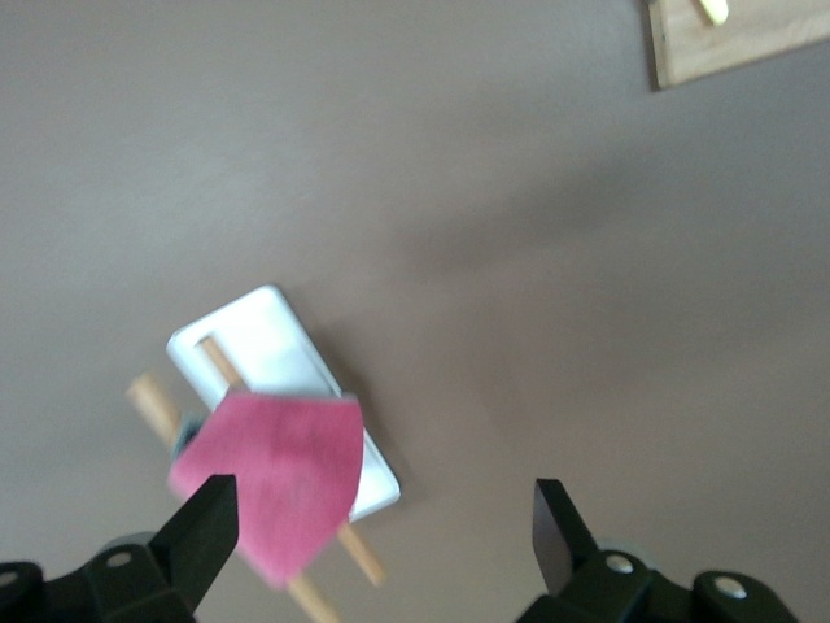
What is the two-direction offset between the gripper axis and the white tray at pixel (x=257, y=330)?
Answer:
Left by 0.130 m and up by 0.027 m
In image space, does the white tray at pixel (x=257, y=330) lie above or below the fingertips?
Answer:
Above
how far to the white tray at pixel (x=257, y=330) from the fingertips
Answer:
Around 0.302 m
